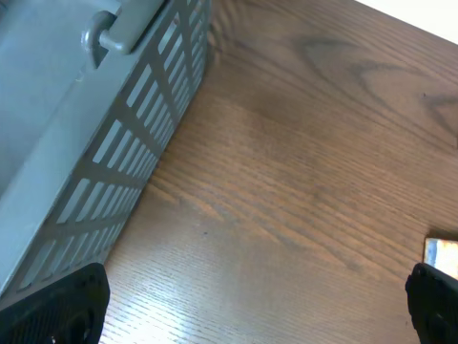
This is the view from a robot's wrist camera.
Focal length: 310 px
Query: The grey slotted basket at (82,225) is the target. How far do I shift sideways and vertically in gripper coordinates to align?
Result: Left 110 mm, then down 44 mm.
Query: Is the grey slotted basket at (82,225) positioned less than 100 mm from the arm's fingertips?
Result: No.
